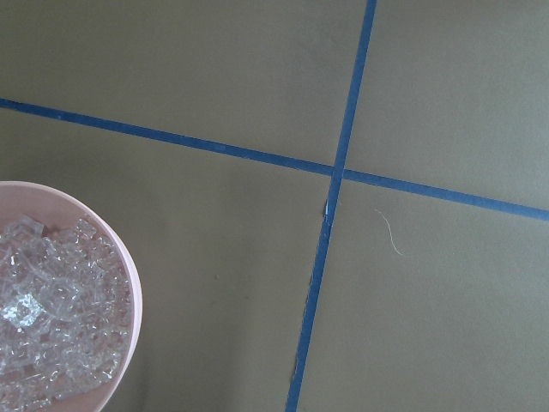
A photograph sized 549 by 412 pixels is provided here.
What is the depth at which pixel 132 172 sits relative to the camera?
396mm

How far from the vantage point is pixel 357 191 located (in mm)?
393

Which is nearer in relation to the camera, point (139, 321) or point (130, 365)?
point (139, 321)

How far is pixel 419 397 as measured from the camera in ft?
1.215

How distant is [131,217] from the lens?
1.282ft

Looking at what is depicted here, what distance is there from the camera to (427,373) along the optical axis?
37.3 cm

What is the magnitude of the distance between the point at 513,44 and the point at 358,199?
0.233m

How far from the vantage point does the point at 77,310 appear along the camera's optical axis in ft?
1.096

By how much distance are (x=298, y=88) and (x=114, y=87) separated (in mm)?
189

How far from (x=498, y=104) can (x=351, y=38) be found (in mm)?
165

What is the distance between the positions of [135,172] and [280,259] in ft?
0.551

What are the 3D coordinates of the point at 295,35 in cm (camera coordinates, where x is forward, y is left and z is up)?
(41.3, -2.1, 17.6)

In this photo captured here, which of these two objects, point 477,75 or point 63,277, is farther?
point 477,75

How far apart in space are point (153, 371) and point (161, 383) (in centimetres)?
1.3

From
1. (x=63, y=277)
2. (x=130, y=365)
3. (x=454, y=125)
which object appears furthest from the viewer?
(x=454, y=125)

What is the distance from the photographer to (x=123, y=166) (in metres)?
0.397

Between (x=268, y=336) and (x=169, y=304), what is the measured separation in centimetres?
9.9

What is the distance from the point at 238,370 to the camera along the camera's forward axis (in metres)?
0.373

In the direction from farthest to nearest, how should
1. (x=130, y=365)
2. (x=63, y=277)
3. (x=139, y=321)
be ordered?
1. (x=130, y=365)
2. (x=63, y=277)
3. (x=139, y=321)

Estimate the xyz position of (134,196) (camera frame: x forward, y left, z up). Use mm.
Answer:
(393, 140, 8)

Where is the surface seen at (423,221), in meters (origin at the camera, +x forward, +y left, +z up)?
(0.390, -0.145, -0.016)

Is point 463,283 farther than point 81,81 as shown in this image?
No

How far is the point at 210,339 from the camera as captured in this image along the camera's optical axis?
0.376 m
